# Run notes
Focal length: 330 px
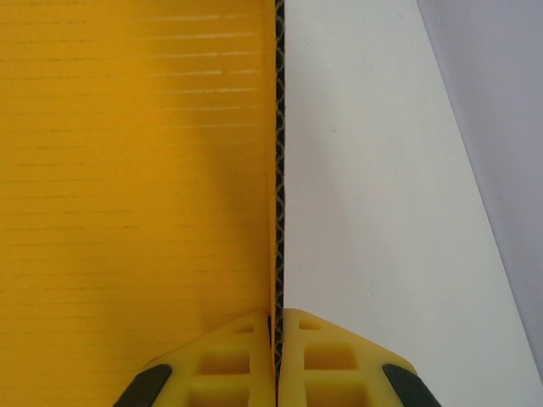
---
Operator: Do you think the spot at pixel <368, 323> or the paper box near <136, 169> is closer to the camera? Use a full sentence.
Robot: Of the paper box near <136, 169> and the spot at pixel <368, 323>, the one nearer the lens is the paper box near <136, 169>.
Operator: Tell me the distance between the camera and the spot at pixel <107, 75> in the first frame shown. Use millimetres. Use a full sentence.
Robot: The camera depth at the spot at pixel <107, 75> in the first frame shown is 78 millimeters.
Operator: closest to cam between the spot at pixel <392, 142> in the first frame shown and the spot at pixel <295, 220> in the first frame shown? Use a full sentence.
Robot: Of the spot at pixel <392, 142> in the first frame shown and the spot at pixel <295, 220> in the first frame shown, the shallower in depth is the spot at pixel <295, 220> in the first frame shown.
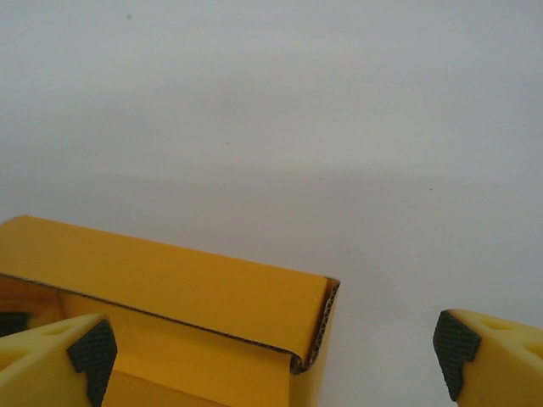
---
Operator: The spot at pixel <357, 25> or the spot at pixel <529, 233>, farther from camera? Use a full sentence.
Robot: Of the pair the spot at pixel <357, 25> and the spot at pixel <529, 233>, the one farther out is the spot at pixel <357, 25>.
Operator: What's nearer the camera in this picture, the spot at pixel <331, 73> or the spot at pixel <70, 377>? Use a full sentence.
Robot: Of the spot at pixel <331, 73> and the spot at pixel <70, 377>, the lower depth value goes to the spot at pixel <70, 377>.
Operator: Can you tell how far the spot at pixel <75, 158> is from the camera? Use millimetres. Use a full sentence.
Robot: The spot at pixel <75, 158> is at a depth of 264 millimeters.
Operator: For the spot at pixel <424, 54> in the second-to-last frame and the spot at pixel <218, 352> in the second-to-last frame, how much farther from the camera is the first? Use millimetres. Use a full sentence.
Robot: The range offset of the spot at pixel <424, 54> in the second-to-last frame beyond the spot at pixel <218, 352> in the second-to-last frame is 338 millimeters.
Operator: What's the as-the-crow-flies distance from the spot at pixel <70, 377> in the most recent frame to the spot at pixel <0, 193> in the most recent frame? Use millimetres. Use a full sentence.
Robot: The vector from the spot at pixel <70, 377> in the most recent frame to the spot at pixel <0, 193> in the most recent frame has a length of 250 millimeters.
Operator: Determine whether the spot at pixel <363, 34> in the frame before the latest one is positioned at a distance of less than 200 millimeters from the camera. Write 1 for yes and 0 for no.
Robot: 0
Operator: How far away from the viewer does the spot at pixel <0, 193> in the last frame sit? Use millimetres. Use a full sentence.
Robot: The camera depth at the spot at pixel <0, 193> in the last frame is 254 millimeters.
